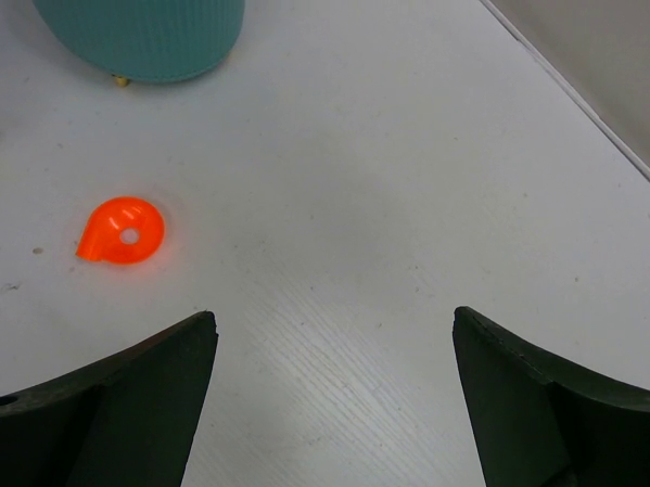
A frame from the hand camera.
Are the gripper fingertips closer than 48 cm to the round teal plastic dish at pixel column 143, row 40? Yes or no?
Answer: yes
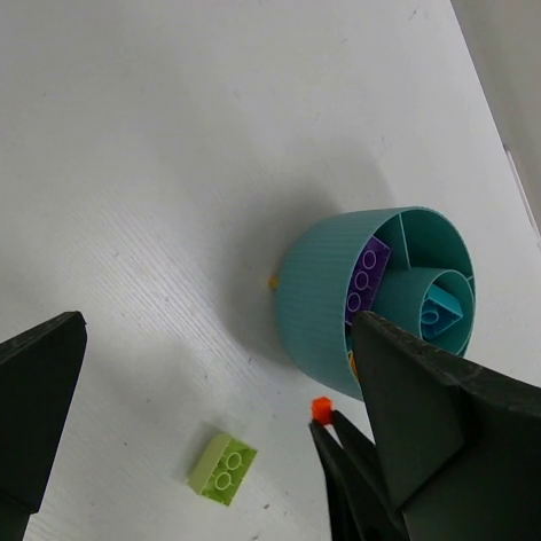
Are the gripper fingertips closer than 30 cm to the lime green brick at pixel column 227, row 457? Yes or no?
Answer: yes
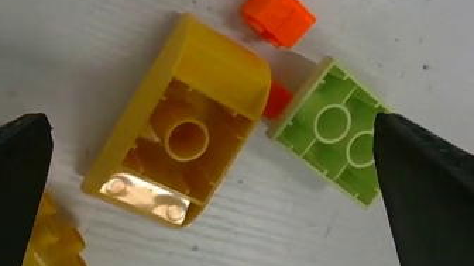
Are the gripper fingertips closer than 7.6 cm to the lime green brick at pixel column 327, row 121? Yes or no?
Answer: yes
